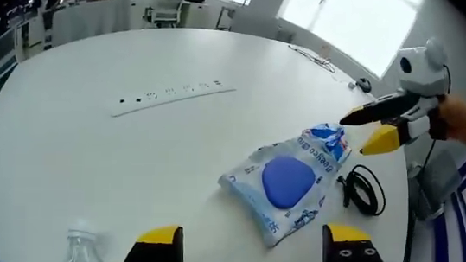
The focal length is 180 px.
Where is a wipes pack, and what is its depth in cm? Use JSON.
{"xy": [284, 180], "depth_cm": 26.6}
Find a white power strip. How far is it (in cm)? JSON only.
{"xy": [124, 105], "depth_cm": 26.0}
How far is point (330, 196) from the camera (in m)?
0.293
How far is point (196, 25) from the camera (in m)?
2.589
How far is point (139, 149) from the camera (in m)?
0.221
